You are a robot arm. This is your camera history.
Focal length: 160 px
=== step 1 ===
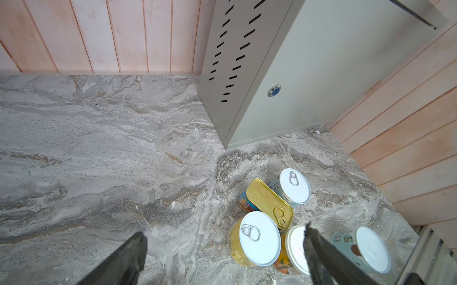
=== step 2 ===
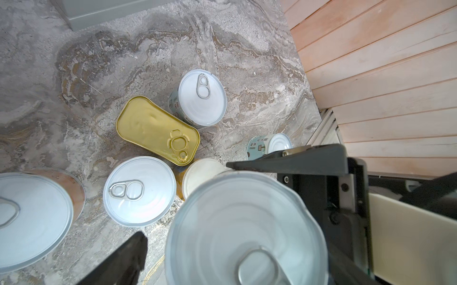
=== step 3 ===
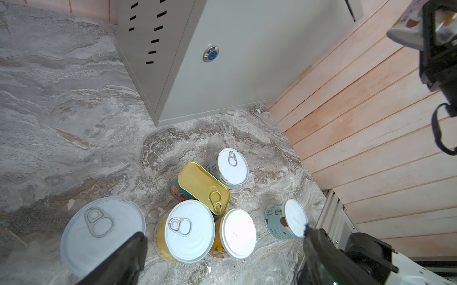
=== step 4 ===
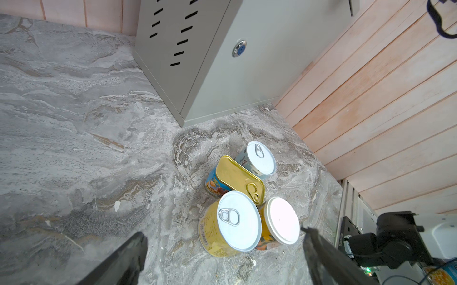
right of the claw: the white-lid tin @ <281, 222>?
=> Yes
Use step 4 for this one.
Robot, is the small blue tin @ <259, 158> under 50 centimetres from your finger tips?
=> Yes
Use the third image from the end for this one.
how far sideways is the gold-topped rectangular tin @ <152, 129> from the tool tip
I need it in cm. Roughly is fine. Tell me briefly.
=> Close to 9 centimetres left.
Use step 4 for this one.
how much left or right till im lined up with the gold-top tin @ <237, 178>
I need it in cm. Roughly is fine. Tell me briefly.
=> Roughly 3 centimetres right.
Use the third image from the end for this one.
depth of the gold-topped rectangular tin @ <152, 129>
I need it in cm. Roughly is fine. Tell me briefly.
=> The depth is 20 centimetres.
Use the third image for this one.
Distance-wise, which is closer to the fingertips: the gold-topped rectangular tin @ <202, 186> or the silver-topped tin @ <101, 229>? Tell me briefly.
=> The silver-topped tin.
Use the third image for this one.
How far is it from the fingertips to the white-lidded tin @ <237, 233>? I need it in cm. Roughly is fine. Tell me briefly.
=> 17 centimetres.
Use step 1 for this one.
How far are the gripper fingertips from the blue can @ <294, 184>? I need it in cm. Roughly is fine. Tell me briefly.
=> I'd put it at 29 centimetres.
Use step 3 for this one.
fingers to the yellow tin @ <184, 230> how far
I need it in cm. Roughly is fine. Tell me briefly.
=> Estimated at 15 centimetres.
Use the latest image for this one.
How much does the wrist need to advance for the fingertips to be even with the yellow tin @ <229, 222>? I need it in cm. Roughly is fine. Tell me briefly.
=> 9 centimetres in the pointing direction.
